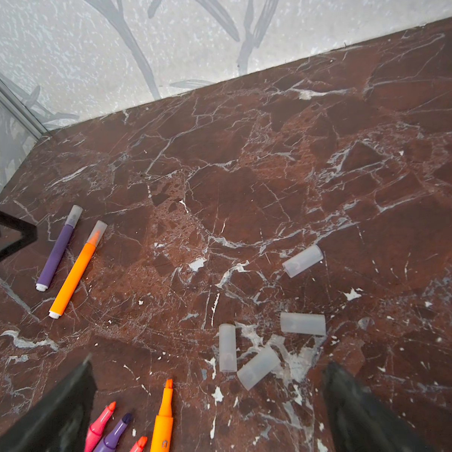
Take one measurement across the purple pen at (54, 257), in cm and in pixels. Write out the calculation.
Actual span ~ 13.6 cm
Opposite edges: (39, 290), (78, 206)
Apparent span = sqrt((78 - 39)**2 + (290 - 206)**2) = 93 px
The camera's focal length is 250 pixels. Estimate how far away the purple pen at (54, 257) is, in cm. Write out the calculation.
Distance from the camera = focal length * actual span / apparent span = 250 * 13.6 / 93 = 36.6 cm
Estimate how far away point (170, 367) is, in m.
0.245
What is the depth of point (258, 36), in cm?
46.0
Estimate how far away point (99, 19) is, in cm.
48.7
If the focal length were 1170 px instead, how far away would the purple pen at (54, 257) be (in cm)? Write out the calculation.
Distance from the camera = focal length * actual span / apparent span = 1170 * 13.6 / 93 = 171.1 cm
